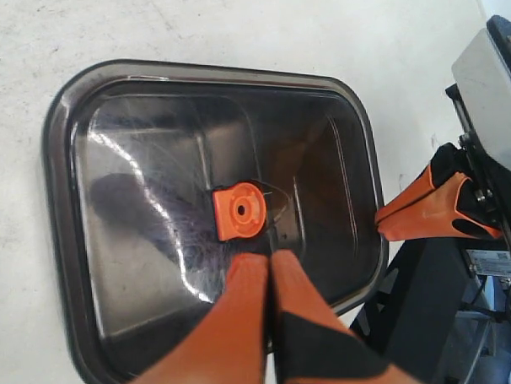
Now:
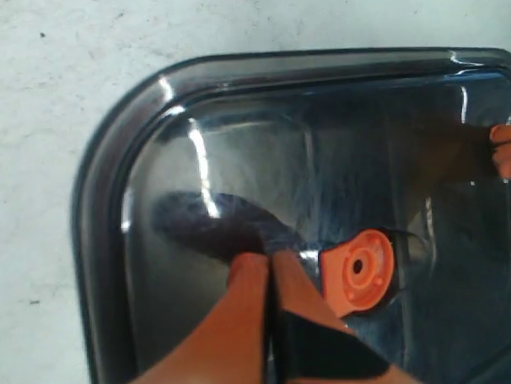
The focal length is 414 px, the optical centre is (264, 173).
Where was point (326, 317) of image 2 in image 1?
on the gripper
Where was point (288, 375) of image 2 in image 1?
on the gripper
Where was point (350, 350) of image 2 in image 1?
on the gripper
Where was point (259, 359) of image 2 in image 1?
on the gripper
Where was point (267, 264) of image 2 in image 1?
on the gripper
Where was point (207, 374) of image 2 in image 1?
on the gripper
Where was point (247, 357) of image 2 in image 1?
on the gripper
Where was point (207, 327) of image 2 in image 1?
on the gripper
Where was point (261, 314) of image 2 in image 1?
on the gripper
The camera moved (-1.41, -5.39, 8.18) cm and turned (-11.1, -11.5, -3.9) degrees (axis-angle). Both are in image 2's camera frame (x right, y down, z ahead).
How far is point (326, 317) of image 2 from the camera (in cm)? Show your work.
Match in image 1: it moves with the camera, so can't triangulate
Depth by eye ≈ 8.2 cm
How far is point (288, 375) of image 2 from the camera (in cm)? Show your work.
Match in image 1: it moves with the camera, so can't triangulate
Depth by eye ≈ 6.4 cm
